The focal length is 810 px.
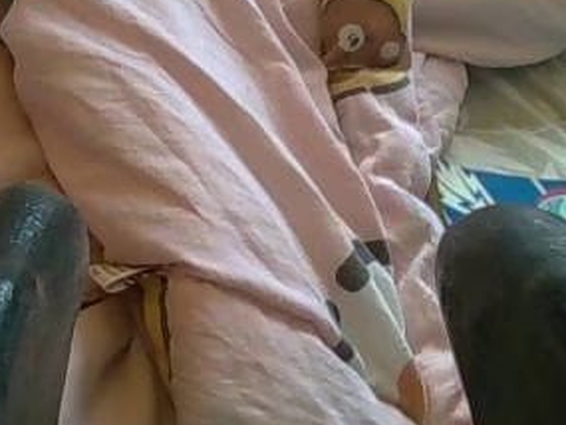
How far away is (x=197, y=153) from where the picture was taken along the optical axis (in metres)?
0.267

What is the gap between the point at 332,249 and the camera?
0.948 ft

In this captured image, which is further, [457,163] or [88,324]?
[457,163]

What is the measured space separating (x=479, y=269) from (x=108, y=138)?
0.189 meters

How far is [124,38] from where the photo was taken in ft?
0.931

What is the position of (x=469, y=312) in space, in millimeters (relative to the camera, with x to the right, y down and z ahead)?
(21, 12, 96)

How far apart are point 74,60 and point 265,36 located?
9.3cm

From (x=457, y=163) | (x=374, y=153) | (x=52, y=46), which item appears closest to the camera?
(x=52, y=46)

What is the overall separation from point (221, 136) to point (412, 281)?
97 millimetres

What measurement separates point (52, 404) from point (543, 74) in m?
0.482

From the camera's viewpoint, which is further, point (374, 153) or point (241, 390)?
point (374, 153)

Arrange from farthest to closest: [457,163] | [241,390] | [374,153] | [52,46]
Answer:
[457,163]
[374,153]
[52,46]
[241,390]

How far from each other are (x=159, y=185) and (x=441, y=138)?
20.1 centimetres

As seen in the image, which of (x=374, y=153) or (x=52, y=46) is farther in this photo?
(x=374, y=153)

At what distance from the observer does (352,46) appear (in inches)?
14.51

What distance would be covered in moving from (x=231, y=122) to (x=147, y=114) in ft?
0.112

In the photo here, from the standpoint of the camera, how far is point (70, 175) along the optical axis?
0.262 m

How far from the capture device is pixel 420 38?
0.432 metres

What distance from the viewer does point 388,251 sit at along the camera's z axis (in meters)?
0.324

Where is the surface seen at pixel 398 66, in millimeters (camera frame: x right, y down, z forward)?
(53, -69, 384)

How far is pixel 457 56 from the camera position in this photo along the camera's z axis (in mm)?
449

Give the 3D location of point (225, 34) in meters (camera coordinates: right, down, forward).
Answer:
(-0.025, -0.074, 0.329)

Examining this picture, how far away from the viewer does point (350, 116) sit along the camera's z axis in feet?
1.162
